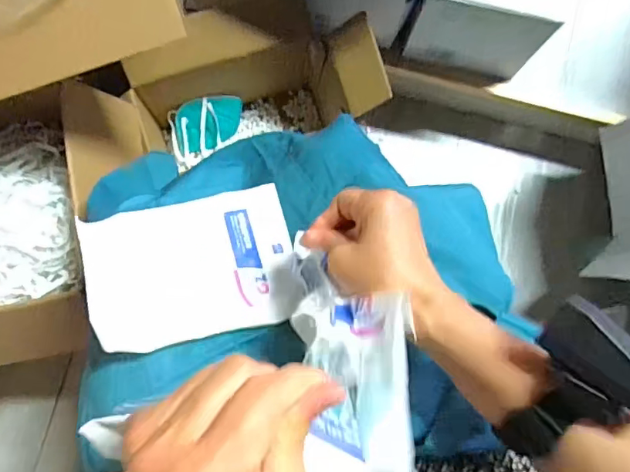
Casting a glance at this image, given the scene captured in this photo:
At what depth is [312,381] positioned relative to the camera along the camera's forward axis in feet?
0.77

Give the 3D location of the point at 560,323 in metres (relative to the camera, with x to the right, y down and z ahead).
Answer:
(0.135, 0.048, 0.297)

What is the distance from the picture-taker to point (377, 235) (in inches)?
14.28

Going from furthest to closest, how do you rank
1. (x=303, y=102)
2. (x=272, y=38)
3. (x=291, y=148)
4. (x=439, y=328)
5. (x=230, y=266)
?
(x=303, y=102) → (x=272, y=38) → (x=291, y=148) → (x=230, y=266) → (x=439, y=328)

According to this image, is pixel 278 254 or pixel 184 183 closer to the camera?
pixel 278 254

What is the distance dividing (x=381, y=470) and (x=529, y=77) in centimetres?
78.0

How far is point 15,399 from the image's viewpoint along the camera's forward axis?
0.89 m

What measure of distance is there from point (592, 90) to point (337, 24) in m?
0.42

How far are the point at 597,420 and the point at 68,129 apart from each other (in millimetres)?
605

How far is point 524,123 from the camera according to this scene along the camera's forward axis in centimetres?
92.3

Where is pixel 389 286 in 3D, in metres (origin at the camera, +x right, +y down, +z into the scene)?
(0.049, 0.034, 0.352)

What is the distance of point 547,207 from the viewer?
37.30 inches

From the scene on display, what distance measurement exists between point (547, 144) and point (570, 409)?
0.72 meters

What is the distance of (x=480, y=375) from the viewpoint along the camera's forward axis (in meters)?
0.32

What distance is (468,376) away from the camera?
327mm

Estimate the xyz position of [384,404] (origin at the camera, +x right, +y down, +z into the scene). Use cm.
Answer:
(4.1, 10.0, 31.3)

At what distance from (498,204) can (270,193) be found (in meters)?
0.60

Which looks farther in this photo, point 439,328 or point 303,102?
point 303,102

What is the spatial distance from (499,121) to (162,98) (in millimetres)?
583

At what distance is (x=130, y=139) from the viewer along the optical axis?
703 mm

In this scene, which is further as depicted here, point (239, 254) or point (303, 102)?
point (303, 102)

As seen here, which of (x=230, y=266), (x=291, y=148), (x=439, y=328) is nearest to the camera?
(x=439, y=328)

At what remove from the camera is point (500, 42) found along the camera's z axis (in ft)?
2.56
